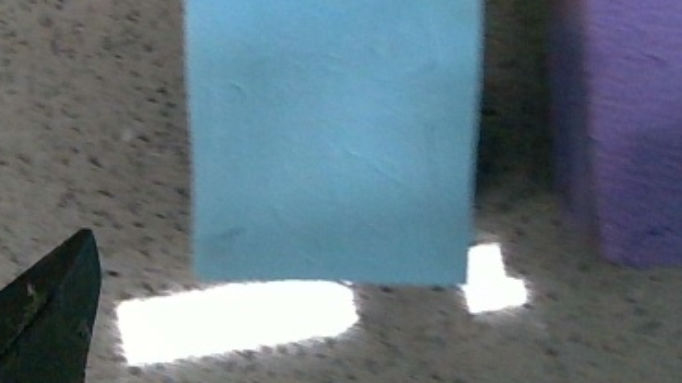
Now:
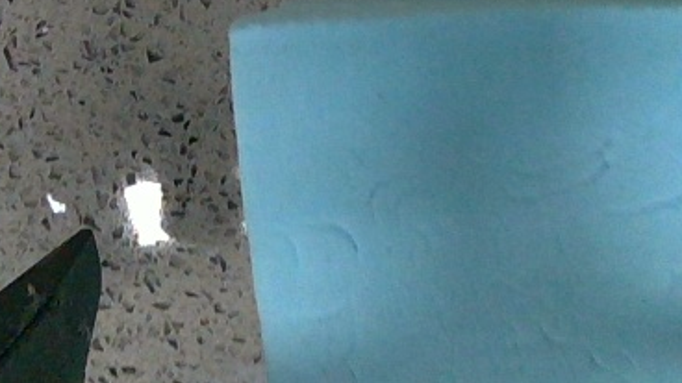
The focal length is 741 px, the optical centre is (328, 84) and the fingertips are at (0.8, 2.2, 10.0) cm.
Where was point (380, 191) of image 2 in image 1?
[258, 66]
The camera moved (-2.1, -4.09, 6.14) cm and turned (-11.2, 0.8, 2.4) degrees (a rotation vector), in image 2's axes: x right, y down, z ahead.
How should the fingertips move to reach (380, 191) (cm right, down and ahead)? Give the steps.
Same point in image 1: (258, 66)
Lens distortion: small
Without the rotation = (258, 66) rotated by (11.2, -0.8, -2.4) degrees = (242, -78)
Shift in y = -78 - 191 = -269 px
Pixels from centre = -78 - 84 = -162 px
Depth = (focal length * move down - pixels from centre * move ahead) / shift = (741 * (-4.09) - (-162) * 6.14) / (-269) = (-3030.69 - (-994.68)) / (-269) = -2036.01 / (-269) = 7.6 cm
Right of the camera = (x - centre x) * depth / focal length = (380 - 328) * 7.6 / 741 = 0.5 cm
Down from the camera = (y - centre y) * depth / focal length = (191 - 84) * 7.6 / 741 = 1.1 cm
Offset = (right, down, depth) - fingertips = (0.5, 1.1, 7.6) - (0.8, 2.2, 10.0) = (-0.3, -1.1, -2.4) cm
Between the fingers? no
